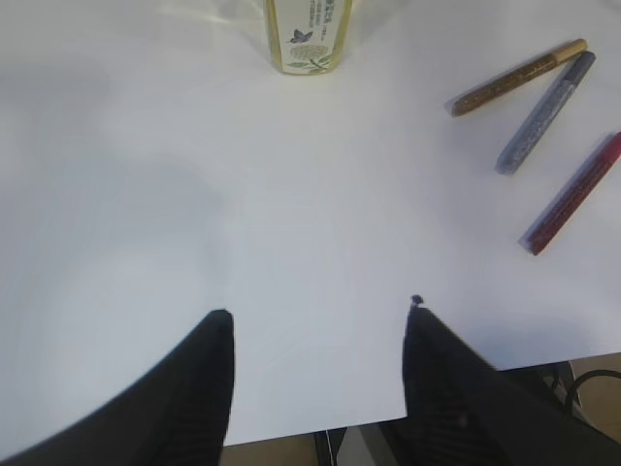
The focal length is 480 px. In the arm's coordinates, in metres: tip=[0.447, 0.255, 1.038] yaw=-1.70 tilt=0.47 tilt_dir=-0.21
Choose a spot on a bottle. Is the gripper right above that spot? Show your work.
Bottle: pixel (307, 29)
Going straight down, the gripper lands at: (301, 290)
Gap right in the image ≈ 0.001 m
Gap up in the image ≈ 0.180 m
Image right, in the arm's axes = (cos(yaw), sin(yaw)) = (cos(-1.70), sin(-1.70)) = (-0.129, -0.992)
Image up, in the arm's axes = (-sin(yaw), cos(yaw)) = (0.992, -0.129)
Move = gap right × image right + gap up × image up = 0.001 × (-0.129, -0.992) + 0.180 × (0.992, -0.129) = (0.178, -0.024) m
New position = tip + move = (0.447, 0.255) + (0.178, -0.024) = (0.625, 0.231) m
Distance to move = √(0.178² + (-0.024)²) = 0.180 m
Lined up (within 0.02 m)? 0.180 ≥ 0.02, so no
